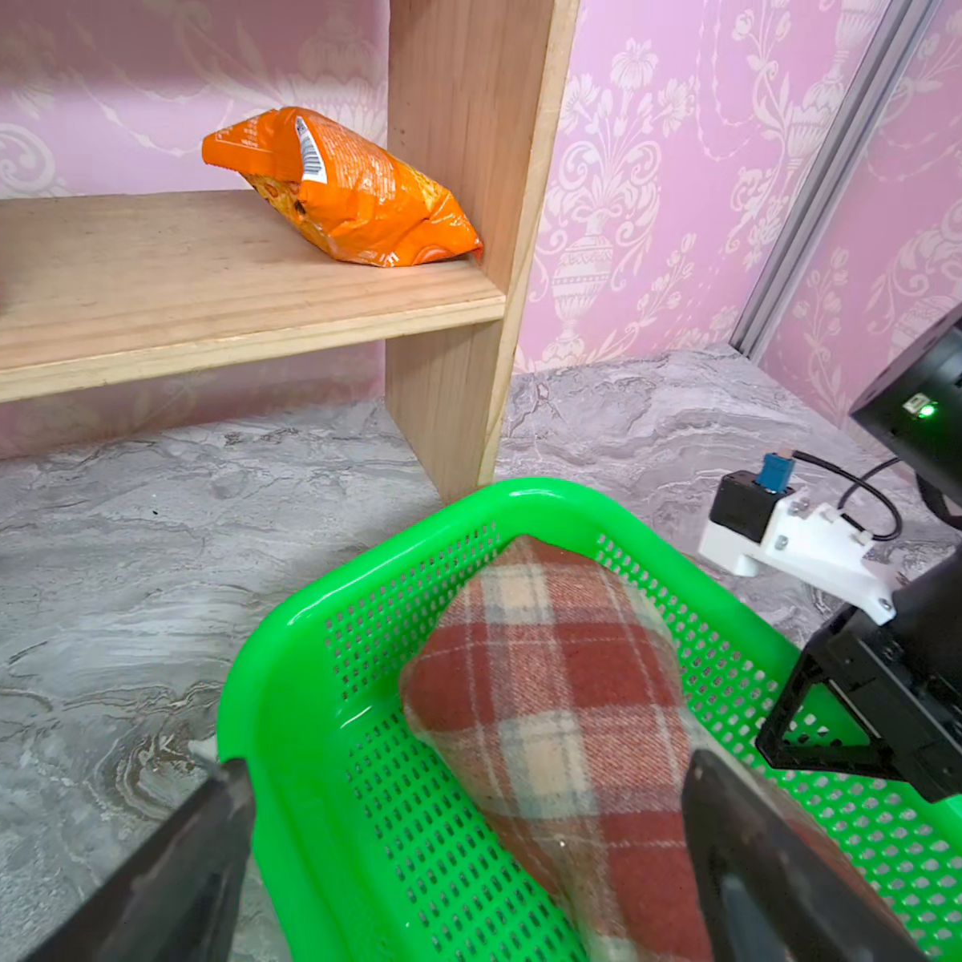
Question: Looking down the gripper's axis, how far ahead of the tips is the green basket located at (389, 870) in m? Just the number.
Answer: 0.107

Question: What's the vertical misalignment between the gripper heading and the green basket, seen in the wrist cam in m? Just the number. Use signs: + is up.
Answer: -0.223

Question: I'm aiming for the green basket: left or right from here?
Answer: left

